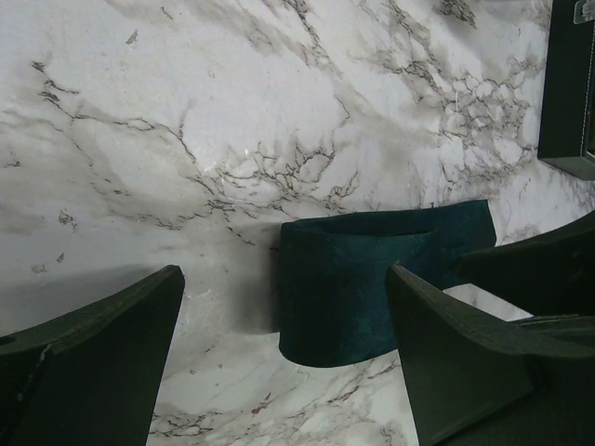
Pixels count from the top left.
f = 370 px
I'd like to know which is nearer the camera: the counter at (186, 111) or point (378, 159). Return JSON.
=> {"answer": "counter at (186, 111)"}
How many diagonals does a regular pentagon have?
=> A regular pentagon has five diagonals.
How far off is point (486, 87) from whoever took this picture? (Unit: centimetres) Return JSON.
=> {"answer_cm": 34.7}
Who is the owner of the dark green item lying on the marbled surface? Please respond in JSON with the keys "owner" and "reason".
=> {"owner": null, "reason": "The owner cannot be determined from the photo."}
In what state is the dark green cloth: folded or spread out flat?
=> Folded
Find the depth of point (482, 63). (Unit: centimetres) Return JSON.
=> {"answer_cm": 33.7}
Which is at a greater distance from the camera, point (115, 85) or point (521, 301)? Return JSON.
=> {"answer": "point (521, 301)"}
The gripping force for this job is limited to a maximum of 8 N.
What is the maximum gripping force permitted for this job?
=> 8 N
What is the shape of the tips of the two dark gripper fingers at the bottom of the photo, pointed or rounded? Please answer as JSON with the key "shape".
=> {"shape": "rounded"}
